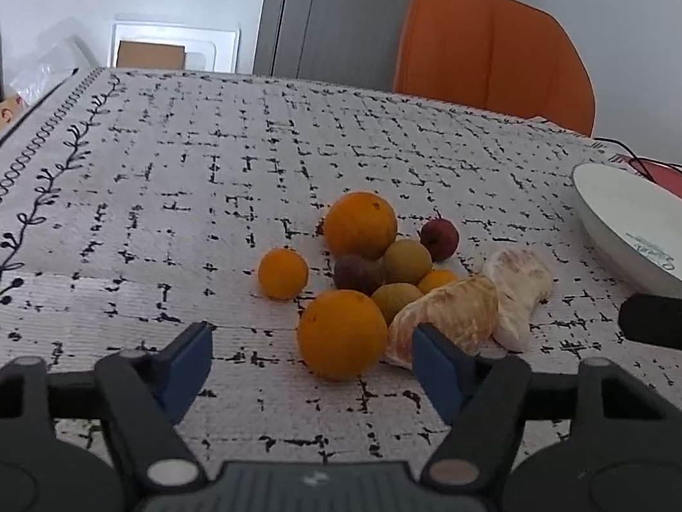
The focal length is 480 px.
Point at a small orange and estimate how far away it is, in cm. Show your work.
Position in the image: (281, 269)
Edge pixels: (257, 273), (308, 273)
Apparent size = 308 - 257 = 51 px
Physical size: about 2.5 cm
Depth = focal length * physical size / apparent size = 480 * 2.5 / 51 = 23.5 cm
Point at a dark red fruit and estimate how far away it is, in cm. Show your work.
Position in the image: (439, 234)
Edge pixels: (428, 221), (452, 255)
Apparent size = sqrt((452 - 428)^2 + (255 - 221)^2) = 42 px
Physical size: about 2.5 cm
Depth = focal length * physical size / apparent size = 480 * 2.5 / 42 = 28.6 cm
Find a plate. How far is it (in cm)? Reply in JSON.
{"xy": [653, 237], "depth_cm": 37.5}
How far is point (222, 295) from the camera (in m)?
0.230
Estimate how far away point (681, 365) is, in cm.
23.8
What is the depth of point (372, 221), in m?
0.260
